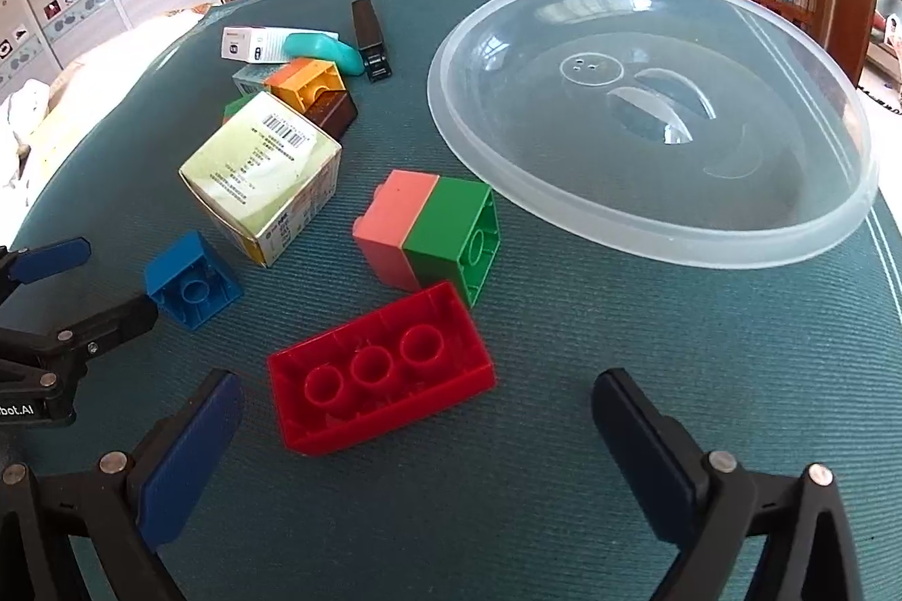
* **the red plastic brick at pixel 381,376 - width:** 3.5 cm
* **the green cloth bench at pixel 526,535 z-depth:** 9.3 cm
